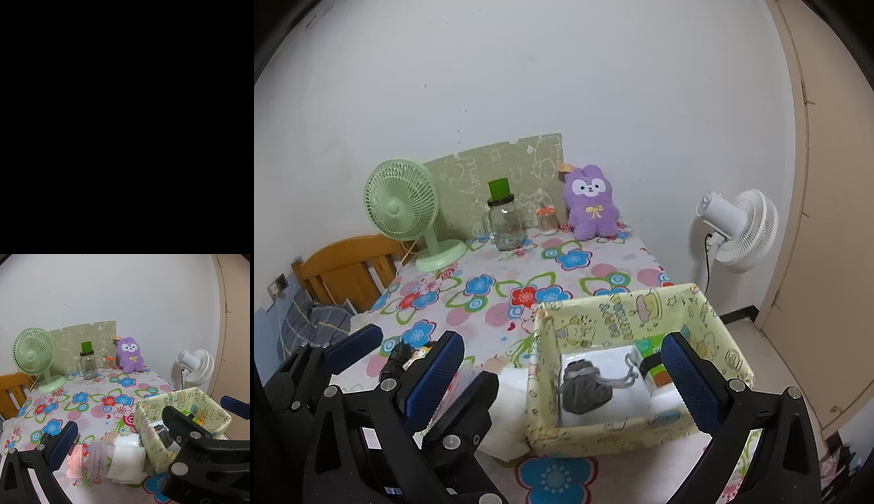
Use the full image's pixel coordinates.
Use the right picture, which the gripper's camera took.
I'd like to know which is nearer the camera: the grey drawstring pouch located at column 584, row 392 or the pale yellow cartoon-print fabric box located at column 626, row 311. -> the grey drawstring pouch
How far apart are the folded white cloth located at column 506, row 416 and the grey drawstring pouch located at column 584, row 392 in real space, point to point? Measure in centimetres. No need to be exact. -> 9 cm
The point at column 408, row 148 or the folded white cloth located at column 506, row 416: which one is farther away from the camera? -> the point at column 408, row 148
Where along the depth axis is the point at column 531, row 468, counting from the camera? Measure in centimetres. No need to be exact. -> 19 cm
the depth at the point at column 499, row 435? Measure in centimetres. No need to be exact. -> 20 cm
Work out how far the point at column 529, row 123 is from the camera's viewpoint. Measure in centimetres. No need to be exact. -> 60 cm
